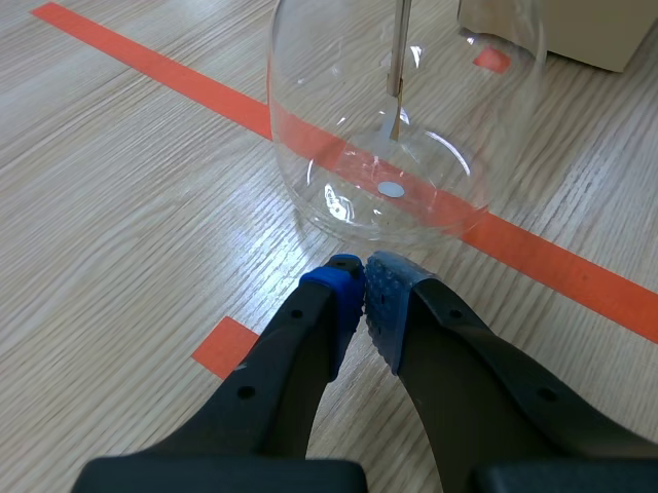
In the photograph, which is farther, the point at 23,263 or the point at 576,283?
the point at 23,263

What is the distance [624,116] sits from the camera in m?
0.199

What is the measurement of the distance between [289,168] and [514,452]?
15.6 cm

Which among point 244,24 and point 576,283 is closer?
point 576,283

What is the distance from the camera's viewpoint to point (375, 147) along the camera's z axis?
0.198 meters

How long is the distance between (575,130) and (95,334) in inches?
9.22

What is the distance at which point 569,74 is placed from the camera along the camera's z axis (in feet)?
0.720

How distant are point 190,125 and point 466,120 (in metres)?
0.146

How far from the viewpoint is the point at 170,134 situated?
0.714ft

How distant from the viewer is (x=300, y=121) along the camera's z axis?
212 mm

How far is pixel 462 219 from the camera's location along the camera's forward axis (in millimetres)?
171

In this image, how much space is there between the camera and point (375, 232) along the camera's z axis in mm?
171

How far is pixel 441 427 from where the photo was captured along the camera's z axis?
92 mm

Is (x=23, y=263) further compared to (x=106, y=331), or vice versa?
(x=23, y=263)

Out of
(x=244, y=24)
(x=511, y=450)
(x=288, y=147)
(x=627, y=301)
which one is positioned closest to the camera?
(x=511, y=450)

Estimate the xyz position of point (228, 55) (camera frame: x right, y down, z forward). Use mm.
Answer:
(-66, -127, 255)

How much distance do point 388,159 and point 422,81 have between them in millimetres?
64

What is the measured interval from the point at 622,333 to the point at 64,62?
346 millimetres

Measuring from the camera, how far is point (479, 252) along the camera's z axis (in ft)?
0.535

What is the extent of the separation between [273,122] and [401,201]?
0.278 ft

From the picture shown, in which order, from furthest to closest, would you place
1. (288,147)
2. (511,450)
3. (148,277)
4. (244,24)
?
(244,24) → (288,147) → (148,277) → (511,450)

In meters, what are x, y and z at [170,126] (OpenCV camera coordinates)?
(-0.089, -0.071, 0.221)

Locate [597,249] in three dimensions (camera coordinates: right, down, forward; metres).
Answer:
(0.106, -0.002, 0.160)
